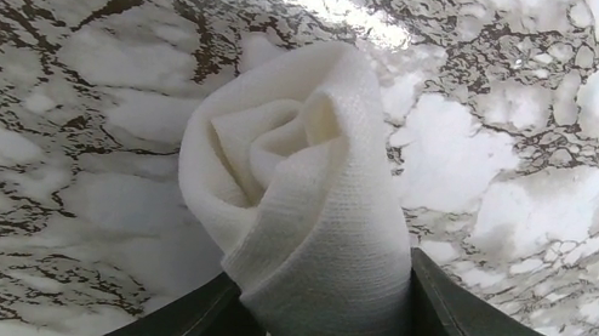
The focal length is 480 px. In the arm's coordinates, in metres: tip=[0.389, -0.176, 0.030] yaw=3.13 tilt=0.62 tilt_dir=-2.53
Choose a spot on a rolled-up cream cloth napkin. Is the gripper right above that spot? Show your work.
Rolled-up cream cloth napkin: at (285, 177)
Where the gripper would land: (337, 258)
Gap right in the picture ≈ -0.023 m
Gap up in the picture ≈ 0.044 m
Picture right, in the arm's axes = (cos(yaw), sin(yaw)) = (cos(3.13), sin(3.13)) = (-1.000, 0.012)
Picture up, in the arm's axes = (-sin(yaw), cos(yaw)) = (-0.012, -1.000)
Move = gap right · picture right + gap up · picture up = -0.023 · (-1.000, 0.012) + 0.044 · (-0.012, -1.000) = (0.022, -0.044) m
New position = tip + move = (0.389, -0.176) + (0.022, -0.044) = (0.411, -0.220) m
Length of the move = √(0.022² + (-0.044)²) = 0.049 m
Lined up (within 0.02 m)? 0.049 ≥ 0.02, so no
